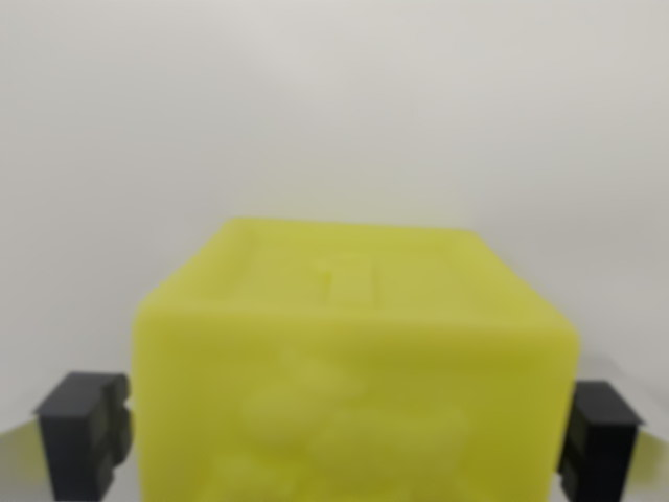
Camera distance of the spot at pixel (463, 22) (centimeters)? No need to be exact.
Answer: 10 cm.
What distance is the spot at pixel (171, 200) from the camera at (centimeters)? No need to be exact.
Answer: 11 cm.
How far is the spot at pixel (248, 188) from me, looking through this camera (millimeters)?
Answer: 108 mm.
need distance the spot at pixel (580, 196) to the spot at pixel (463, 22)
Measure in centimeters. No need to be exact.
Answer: 4 cm.
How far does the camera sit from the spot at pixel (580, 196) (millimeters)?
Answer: 108 mm.
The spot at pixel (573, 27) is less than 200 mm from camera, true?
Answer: Yes.
